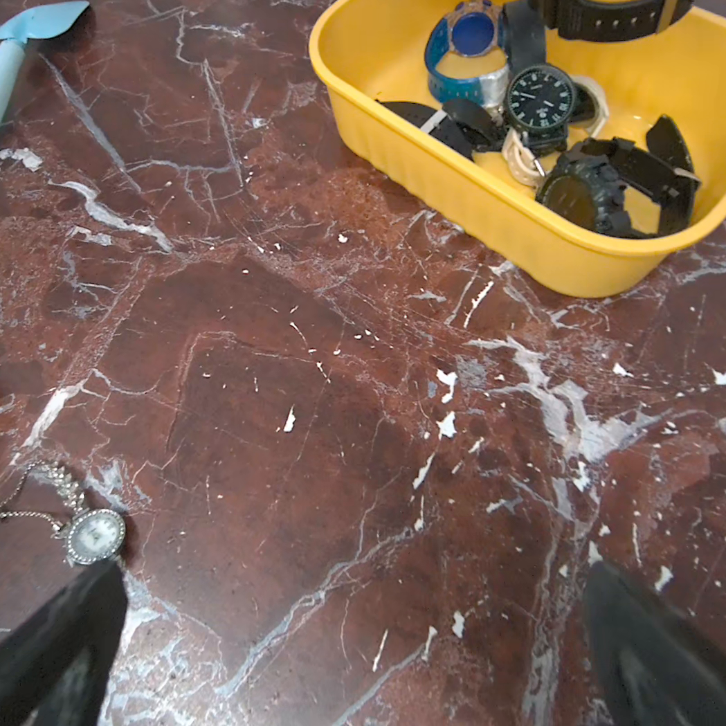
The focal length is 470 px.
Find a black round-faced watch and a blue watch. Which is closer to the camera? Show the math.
Black round-faced watch: pixel (538, 100), depth ≈ 27.5 cm
Blue watch: pixel (469, 30), depth ≈ 33.6 cm
Compare the depths: 27.5 < 33.6
Closer to the camera: black round-faced watch
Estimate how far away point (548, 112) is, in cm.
27.3
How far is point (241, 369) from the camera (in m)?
0.268
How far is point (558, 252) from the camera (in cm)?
22.8
